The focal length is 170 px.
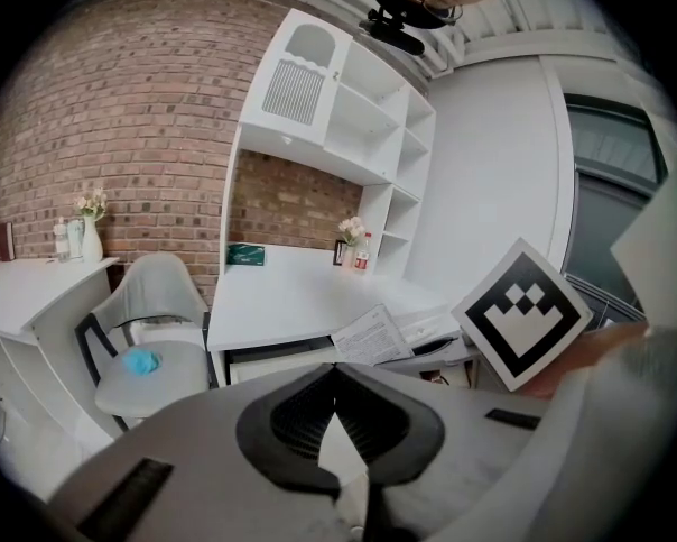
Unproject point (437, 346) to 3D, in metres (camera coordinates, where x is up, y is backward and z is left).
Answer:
(-0.087, -0.171, -0.116)

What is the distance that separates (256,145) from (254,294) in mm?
617

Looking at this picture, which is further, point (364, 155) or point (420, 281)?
point (420, 281)

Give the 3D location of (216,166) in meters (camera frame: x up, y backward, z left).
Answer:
(0.496, -0.612, 0.567)

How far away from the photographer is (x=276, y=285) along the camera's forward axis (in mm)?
548

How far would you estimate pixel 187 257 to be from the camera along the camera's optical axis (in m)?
0.661

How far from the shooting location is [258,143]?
547 mm

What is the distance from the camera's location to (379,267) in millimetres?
1221

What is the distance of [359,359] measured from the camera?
20.4 centimetres

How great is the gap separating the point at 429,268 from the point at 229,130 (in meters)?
1.558

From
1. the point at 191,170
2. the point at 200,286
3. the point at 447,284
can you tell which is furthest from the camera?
the point at 447,284

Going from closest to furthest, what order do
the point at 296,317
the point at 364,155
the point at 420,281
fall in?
the point at 296,317, the point at 364,155, the point at 420,281

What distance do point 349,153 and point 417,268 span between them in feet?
3.326

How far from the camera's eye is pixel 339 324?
0.397 metres

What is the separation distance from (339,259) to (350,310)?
574 millimetres

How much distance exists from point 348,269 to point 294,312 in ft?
1.989

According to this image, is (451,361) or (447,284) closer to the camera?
(451,361)

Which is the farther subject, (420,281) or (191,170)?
(420,281)

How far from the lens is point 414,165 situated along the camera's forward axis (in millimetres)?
961

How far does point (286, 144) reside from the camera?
0.552 m

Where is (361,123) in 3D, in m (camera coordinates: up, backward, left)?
(0.824, -0.769, -0.135)

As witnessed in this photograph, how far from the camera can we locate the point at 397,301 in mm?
640

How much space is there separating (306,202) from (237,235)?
41.8 centimetres
